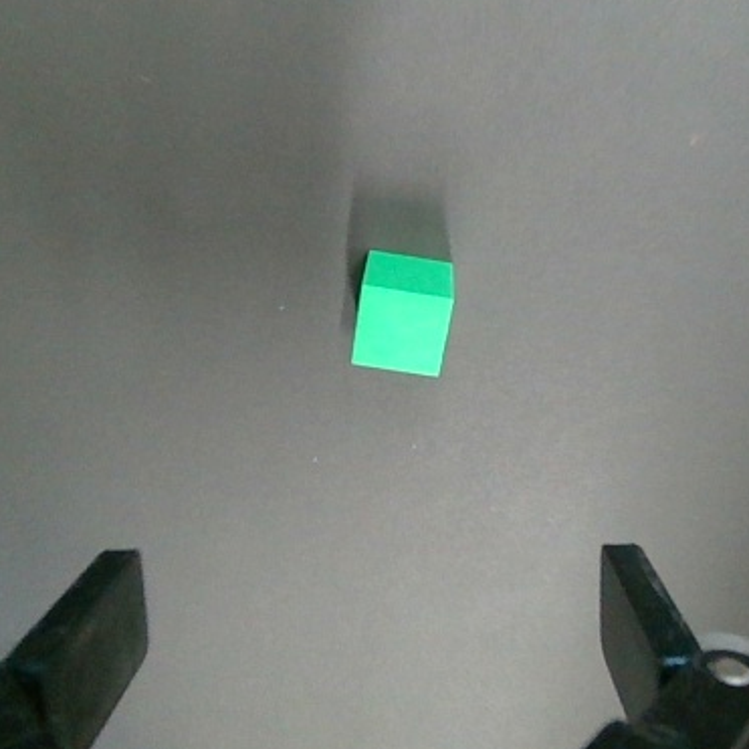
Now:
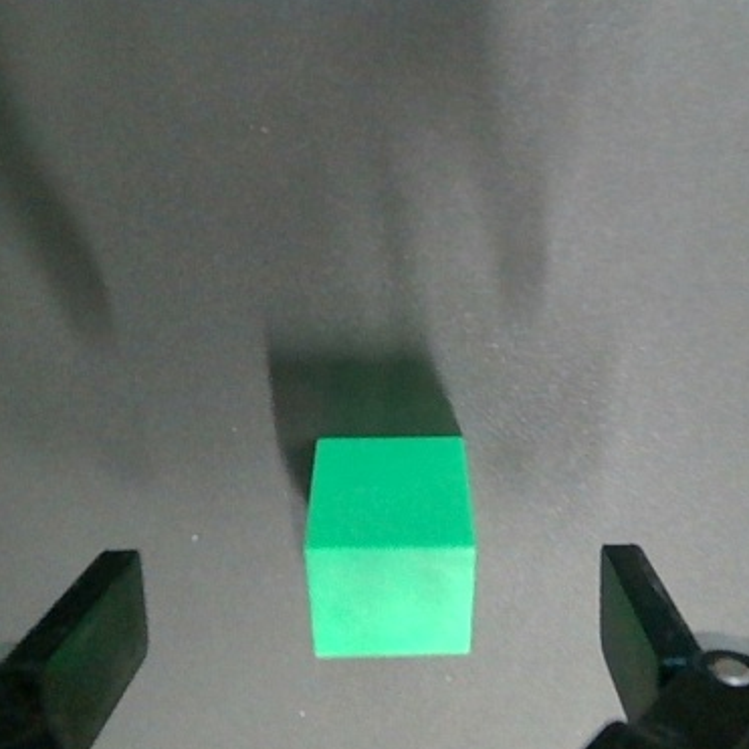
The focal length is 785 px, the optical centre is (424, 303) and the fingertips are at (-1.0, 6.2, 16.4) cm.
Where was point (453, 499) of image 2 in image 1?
[443, 277]
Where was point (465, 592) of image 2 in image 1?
[443, 329]
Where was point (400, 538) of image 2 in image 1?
[412, 289]
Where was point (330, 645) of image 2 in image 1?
[361, 355]
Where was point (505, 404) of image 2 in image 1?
[480, 241]
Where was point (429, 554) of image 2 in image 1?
[427, 299]
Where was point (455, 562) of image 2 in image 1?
[440, 305]
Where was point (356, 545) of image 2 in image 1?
[388, 287]
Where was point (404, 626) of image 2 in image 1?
[405, 349]
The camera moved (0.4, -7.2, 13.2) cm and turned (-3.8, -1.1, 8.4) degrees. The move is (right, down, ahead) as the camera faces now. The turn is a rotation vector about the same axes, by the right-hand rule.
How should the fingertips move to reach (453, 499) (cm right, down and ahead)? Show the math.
Match in image 1: (443, 277)
Lens distortion: small
Without the rotation = (443, 277) rotated by (3.8, 1.1, -8.4) degrees = (450, 221)
Shift in y = 221 - 499 = -278 px
Pixels from centre = 221 - 303 = -82 px
Depth = (focal length * move down - pixels from centre * move ahead) / shift = (785 * (-7.2) - (-82) * 13.2) / (-278) = (-5652 - (-1082.4)) / (-278) = -4569.6 / (-278) = 16.4 cm
Right of the camera = (x - centre x) * depth / focal length = (453 - 424) * 16.4 / 785 = 0.6 cm
Down from the camera = (y - centre y) * depth / focal length = (499 - 303) * 16.4 / 785 = 4.1 cm
From the fingertips = (right, down, depth) - fingertips = (0.6, 4.1, 16.4) - (-1.0, 6.2, 16.4) = (1.6, -2.1, 0.0) cm
Between the fingers? no
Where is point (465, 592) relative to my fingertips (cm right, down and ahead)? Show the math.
Match in image 1: (443, 329)
Lens distortion: small
Without the rotation = (443, 329) rotated by (3.8, 1.1, -8.4) degrees = (458, 273)
Shift in y = 273 - 592 = -319 px
Pixels from centre = 273 - 303 = -30 px
Depth = (focal length * move down - pixels from centre * move ahead) / shift = (785 * (-7.2) - (-30) * 13.2) / (-319) = (-5652 - (-396)) / (-319) = -5256 / (-319) = 16.5 cm
Right of the camera = (x - centre x) * depth / focal length = (465 - 424) * 16.5 / 785 = 0.9 cm
Down from the camera = (y - centre y) * depth / focal length = (592 - 303) * 16.5 / 785 = 6.1 cm
From the fingertips = (right, down, depth) - fingertips = (0.9, 6.1, 16.5) - (-1.0, 6.2, 16.4) = (1.9, -0.1, 0.1) cm
Between the fingers? yes
